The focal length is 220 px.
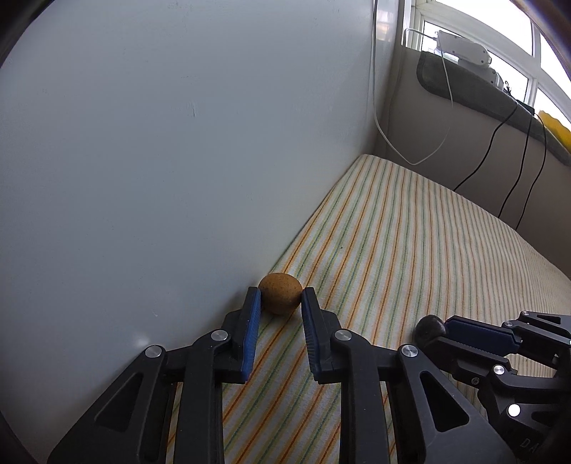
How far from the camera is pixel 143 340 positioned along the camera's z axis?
6.1 centimetres

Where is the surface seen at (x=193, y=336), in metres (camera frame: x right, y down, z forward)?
(-0.043, 0.048, 0.093)

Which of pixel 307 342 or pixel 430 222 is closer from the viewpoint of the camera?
pixel 307 342

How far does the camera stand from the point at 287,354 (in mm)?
106

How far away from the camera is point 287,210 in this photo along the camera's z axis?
13.3cm

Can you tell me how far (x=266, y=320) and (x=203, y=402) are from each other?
0.249 ft

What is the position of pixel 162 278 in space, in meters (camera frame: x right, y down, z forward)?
(-0.038, 0.013, 0.062)

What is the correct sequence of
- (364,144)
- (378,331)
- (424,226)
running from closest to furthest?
(378,331) < (424,226) < (364,144)

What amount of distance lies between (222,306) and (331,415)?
0.082m

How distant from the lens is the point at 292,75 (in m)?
0.074

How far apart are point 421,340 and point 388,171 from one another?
0.666 feet

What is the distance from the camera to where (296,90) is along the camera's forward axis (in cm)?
8.2

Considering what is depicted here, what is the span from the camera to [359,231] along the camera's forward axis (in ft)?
0.557

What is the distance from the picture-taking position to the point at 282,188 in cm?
11.3

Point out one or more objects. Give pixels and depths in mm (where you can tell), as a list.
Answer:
- brown round fruit (280,293): 117 mm
- striped cloth (410,243): 163 mm
- white cable (413,164)
- dark fruit (430,327): 101 mm
- grey padded ledge (475,89)
- white wall (178,143): 48 mm

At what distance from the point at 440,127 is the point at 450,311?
355mm

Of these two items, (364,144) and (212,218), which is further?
(364,144)

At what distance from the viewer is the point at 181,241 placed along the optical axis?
0.064 m
